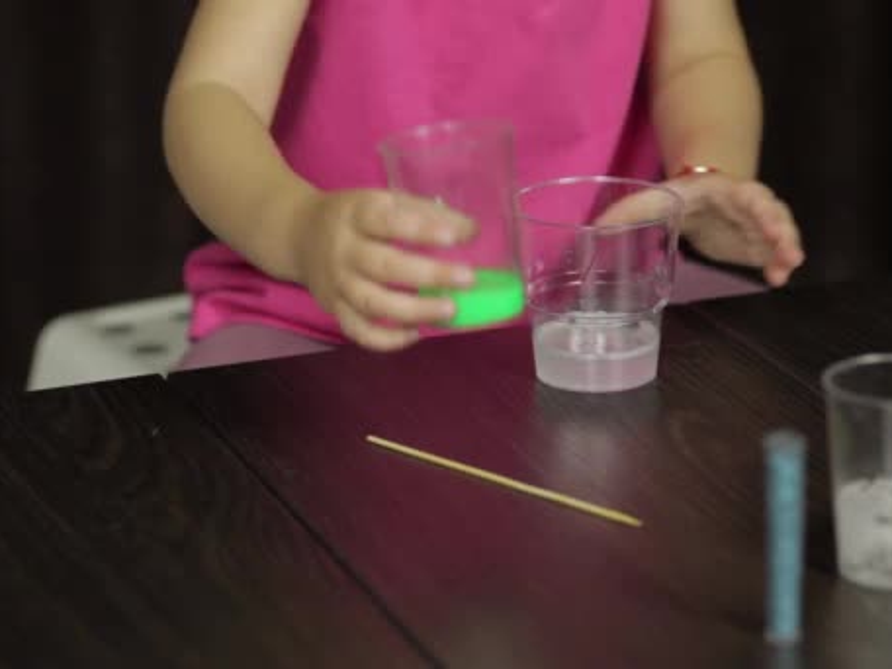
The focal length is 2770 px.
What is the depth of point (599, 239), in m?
1.276
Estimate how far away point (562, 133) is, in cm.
161.1
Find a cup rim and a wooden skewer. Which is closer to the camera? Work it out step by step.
Cup rim: pixel (601, 180), depth ≈ 134.0 cm
Wooden skewer: pixel (507, 482), depth ≈ 118.1 cm
Depths: 118.1 < 134.0
Closer: wooden skewer
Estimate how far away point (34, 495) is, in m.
1.191
